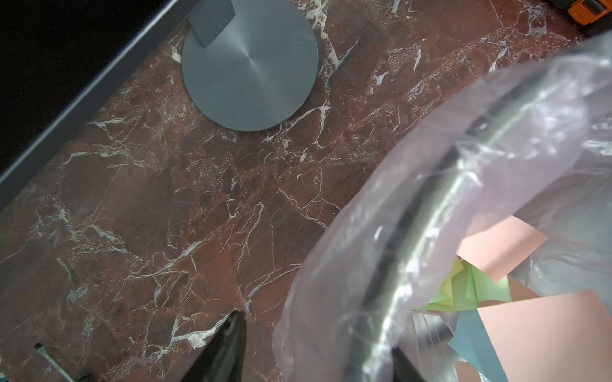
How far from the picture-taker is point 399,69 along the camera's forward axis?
1.119 feet

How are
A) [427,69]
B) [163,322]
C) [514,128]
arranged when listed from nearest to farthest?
[514,128] < [163,322] < [427,69]

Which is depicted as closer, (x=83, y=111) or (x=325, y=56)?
(x=83, y=111)

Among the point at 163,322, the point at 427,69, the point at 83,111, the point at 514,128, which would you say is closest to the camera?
the point at 514,128

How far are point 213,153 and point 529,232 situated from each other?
0.35m

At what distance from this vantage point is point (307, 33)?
1.091 feet

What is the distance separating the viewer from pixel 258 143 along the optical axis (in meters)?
0.33

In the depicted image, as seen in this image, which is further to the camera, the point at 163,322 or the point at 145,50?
the point at 163,322

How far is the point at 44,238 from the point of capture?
0.32 m

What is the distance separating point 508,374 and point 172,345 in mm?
365

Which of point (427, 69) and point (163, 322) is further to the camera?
point (427, 69)

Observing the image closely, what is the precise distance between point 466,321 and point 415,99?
10.50 inches

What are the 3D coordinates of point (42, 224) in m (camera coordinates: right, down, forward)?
(-0.385, 0.045, 0.325)

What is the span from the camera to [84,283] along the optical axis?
0.32m

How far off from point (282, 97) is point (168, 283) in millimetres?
293

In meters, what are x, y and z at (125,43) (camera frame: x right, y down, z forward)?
(-0.118, -0.090, 0.146)

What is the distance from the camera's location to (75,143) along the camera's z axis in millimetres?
334

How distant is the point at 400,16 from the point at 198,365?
0.44 metres

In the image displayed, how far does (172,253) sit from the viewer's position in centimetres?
32.2

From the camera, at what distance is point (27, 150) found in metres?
0.14

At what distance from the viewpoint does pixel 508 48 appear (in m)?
0.34

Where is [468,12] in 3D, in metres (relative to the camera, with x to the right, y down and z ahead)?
(0.241, -0.249, 0.347)

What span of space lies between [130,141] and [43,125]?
217 mm
